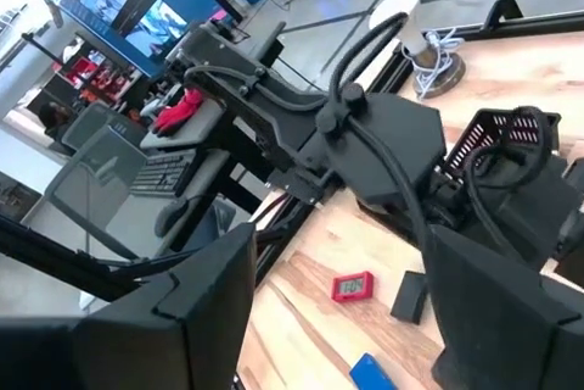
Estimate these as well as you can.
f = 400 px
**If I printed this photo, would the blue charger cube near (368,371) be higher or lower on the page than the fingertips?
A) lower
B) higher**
A) lower

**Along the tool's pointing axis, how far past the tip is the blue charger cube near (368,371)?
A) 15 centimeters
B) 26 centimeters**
B) 26 centimeters

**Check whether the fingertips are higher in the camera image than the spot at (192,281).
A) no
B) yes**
B) yes

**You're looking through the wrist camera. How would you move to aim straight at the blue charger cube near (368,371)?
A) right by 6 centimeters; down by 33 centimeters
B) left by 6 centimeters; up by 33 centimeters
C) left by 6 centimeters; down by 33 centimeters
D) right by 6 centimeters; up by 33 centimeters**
A) right by 6 centimeters; down by 33 centimeters

